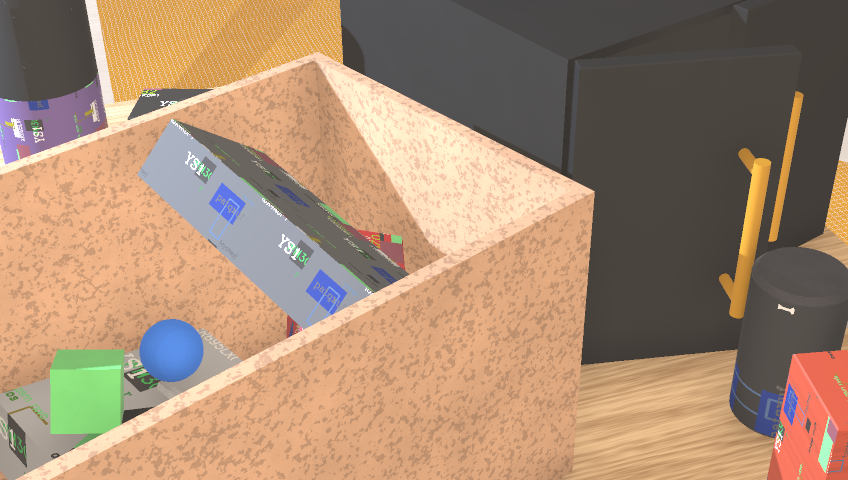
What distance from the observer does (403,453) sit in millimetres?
647

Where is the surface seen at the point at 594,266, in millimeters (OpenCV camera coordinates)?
(121, 19, 828)

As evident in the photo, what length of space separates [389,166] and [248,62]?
240.2 cm

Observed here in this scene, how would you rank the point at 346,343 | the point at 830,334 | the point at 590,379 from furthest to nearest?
the point at 590,379 > the point at 830,334 > the point at 346,343

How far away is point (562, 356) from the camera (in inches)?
28.33

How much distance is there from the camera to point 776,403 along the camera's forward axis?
792 millimetres

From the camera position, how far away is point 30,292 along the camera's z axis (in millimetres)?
740

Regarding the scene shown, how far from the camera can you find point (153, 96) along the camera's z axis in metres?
1.11

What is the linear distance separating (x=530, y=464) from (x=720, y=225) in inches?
8.72

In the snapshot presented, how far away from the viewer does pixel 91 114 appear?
0.95 meters

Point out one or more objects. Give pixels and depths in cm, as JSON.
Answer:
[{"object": "cube", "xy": [86, 391], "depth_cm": 66.9}, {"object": "ball", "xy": [171, 350], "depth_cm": 72.6}]

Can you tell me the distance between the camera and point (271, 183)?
714 mm

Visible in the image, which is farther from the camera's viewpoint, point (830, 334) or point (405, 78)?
point (405, 78)

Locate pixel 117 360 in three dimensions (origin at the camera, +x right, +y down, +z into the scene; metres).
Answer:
(-0.179, 0.071, 0.685)

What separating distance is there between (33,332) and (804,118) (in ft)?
1.95

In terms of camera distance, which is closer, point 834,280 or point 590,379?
point 834,280

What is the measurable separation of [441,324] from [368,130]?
0.22m

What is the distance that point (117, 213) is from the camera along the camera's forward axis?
2.494 feet
